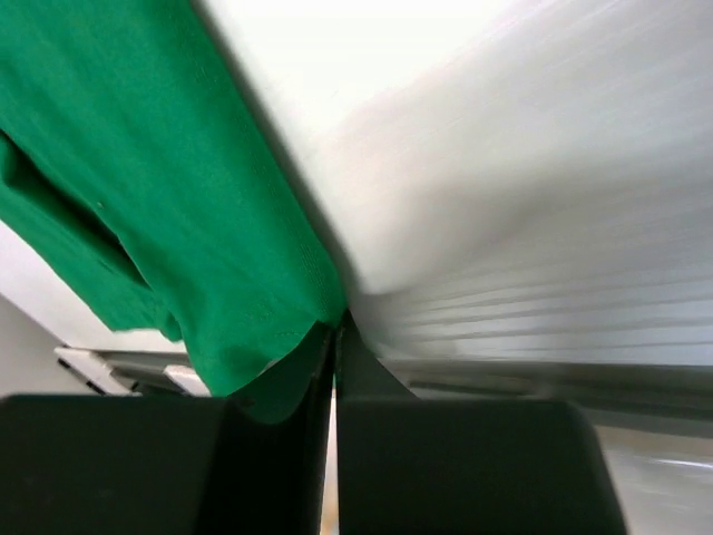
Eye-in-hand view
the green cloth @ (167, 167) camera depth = 4.8 inches
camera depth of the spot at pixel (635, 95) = 2.4 inches
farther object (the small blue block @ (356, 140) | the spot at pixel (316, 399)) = not in view
